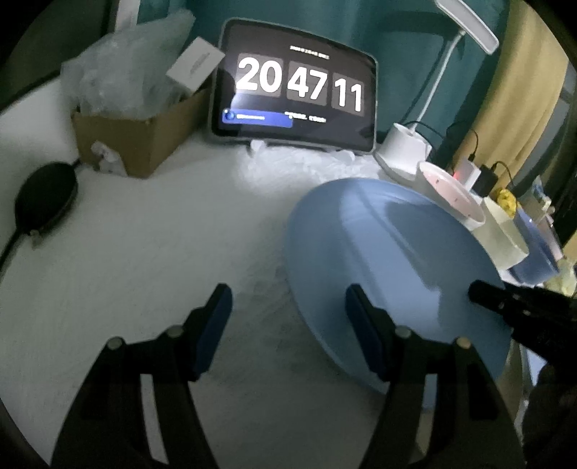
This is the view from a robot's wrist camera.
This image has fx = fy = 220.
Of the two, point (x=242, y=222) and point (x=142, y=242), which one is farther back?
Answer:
point (x=242, y=222)
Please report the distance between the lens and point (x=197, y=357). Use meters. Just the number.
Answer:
0.066
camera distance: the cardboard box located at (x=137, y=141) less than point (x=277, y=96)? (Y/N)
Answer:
Y.
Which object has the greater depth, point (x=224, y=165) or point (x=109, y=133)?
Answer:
point (x=224, y=165)
